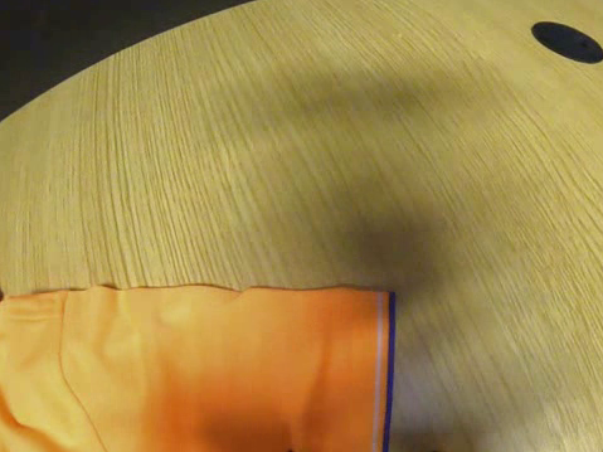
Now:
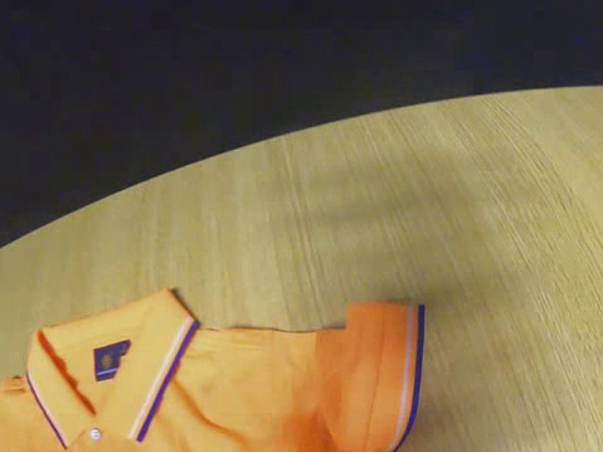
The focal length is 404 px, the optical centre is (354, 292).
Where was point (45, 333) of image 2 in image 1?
out of view
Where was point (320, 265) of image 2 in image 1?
[123, 189]
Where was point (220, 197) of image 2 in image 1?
[35, 135]
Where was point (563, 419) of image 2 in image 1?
[500, 383]
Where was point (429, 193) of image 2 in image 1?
[272, 76]
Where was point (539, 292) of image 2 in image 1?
[438, 185]
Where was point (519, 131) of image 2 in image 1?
[401, 2]
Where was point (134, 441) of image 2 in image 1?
out of view
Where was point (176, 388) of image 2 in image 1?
out of view
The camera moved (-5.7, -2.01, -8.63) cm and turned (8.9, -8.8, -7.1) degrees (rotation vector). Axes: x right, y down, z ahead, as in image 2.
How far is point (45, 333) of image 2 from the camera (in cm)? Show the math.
Same point in image 1: out of view, so can't triangulate
Depth ≈ 28.1 cm
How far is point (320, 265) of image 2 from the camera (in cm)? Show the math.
Same point in image 1: (123, 189)
Lens distortion: too large to triangulate
Depth ≈ 28.4 cm
